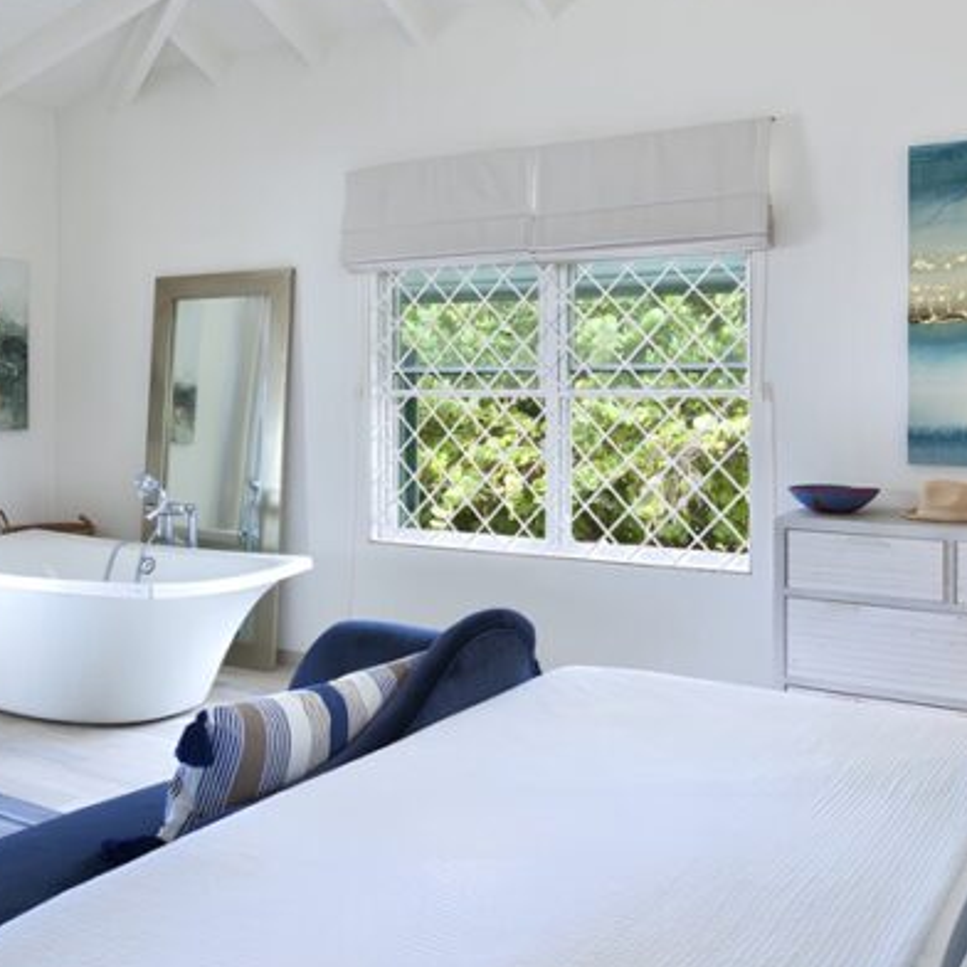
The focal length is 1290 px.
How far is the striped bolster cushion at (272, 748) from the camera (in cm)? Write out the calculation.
Opposite edges: (171, 779), (413, 669)
Real size ~ 41.2 cm
Size in the image = sqrt((413 - 171)**2 + (779 - 669)**2) = 266 px
Distance = focal length * real size / size in the image = 1290 * 41.2 / 266 = 199.8 cm
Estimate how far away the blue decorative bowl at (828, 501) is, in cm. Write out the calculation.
Opposite edges: (789, 494), (879, 494)
Real size ~ 27.9 cm
Size in the image = 879 - 789 = 90 px
Distance = focal length * real size / size in the image = 1290 * 27.9 / 90 = 399.9 cm
